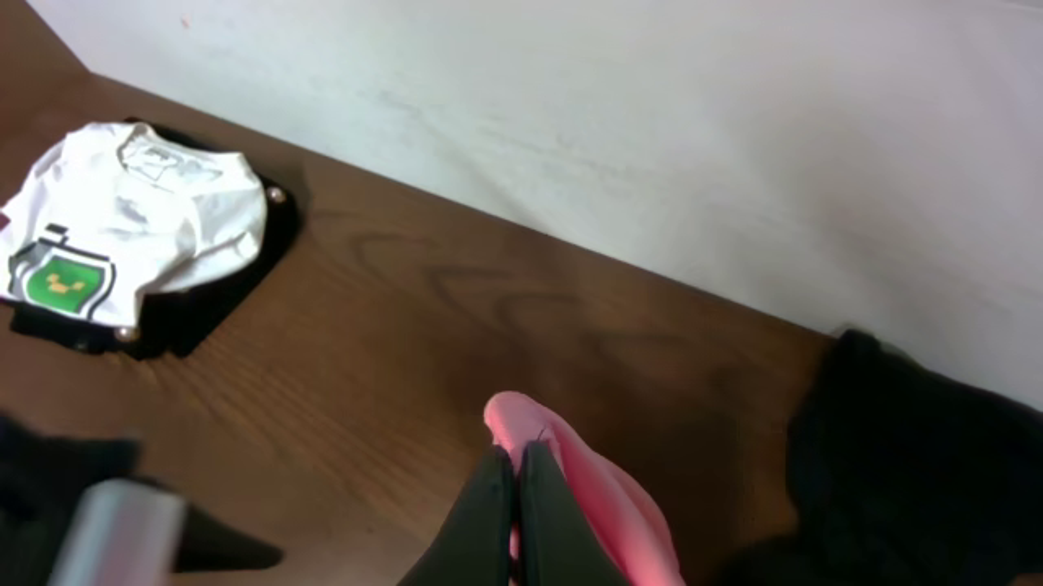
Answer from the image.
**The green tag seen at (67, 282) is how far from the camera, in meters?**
0.548 meters

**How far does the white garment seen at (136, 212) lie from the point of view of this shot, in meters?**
0.581 meters

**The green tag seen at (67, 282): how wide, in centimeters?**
7.0 centimeters

